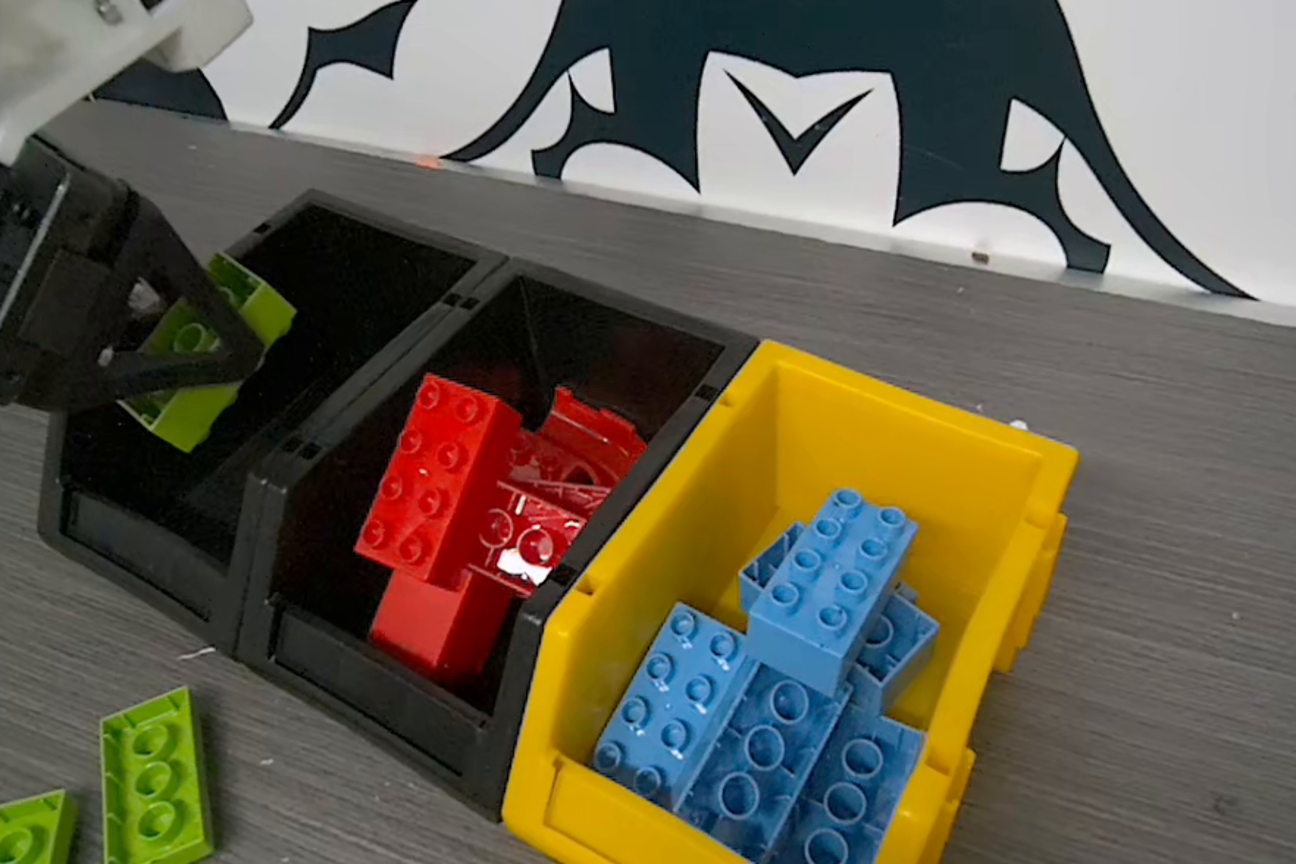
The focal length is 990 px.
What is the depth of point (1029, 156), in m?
0.53
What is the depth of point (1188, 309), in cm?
49.5
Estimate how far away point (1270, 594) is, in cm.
38.5
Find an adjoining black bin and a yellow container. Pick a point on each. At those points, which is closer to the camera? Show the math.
Adjoining black bin: at (544, 331), depth ≈ 43.1 cm
Yellow container: at (808, 429), depth ≈ 37.7 cm
Depths: 37.7 < 43.1
Closer: yellow container
